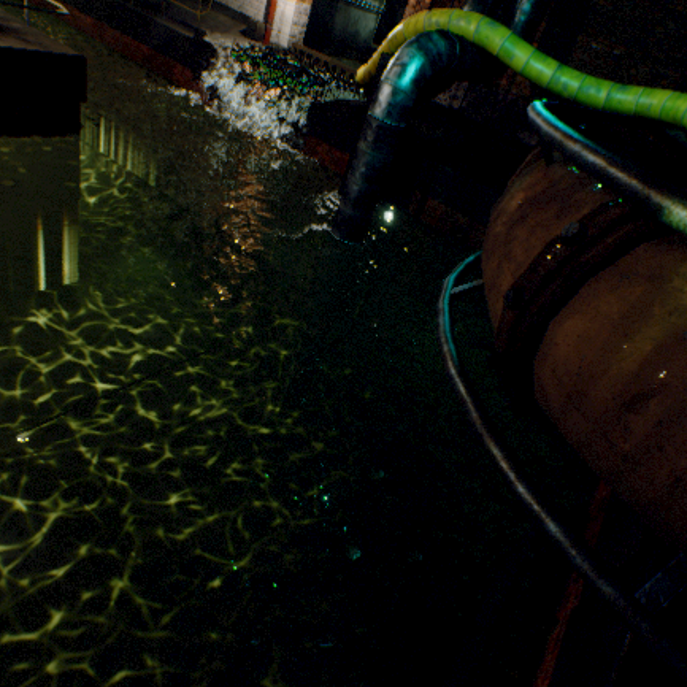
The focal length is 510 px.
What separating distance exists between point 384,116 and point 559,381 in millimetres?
6837

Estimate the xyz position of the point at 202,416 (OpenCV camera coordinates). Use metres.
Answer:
(-2.86, 1.50, 10.24)

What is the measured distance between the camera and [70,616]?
6.62 m

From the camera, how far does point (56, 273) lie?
33.4ft

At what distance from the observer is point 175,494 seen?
28.2 feet

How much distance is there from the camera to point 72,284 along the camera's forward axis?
10.6 m

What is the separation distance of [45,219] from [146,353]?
3.10m

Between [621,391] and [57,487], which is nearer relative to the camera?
[621,391]

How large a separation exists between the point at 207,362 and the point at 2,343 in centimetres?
381

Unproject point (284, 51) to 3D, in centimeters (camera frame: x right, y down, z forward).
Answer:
(-160, -793, 1421)

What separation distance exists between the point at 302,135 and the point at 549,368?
11.5 metres

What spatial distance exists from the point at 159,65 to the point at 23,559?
41.2ft

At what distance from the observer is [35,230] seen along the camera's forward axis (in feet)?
30.7

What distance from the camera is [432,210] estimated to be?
10959mm

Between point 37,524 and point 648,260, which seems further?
point 37,524

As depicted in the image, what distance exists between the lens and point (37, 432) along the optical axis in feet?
28.1

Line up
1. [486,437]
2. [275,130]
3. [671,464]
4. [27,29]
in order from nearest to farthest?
[671,464], [486,437], [27,29], [275,130]

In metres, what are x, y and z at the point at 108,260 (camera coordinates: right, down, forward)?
(-6.01, -2.09, 13.11)

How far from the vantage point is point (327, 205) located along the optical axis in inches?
488

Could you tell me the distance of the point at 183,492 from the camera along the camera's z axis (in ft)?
28.5

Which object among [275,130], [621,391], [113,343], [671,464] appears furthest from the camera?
[275,130]

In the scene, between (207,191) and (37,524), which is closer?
(37,524)

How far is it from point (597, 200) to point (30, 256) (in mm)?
10190
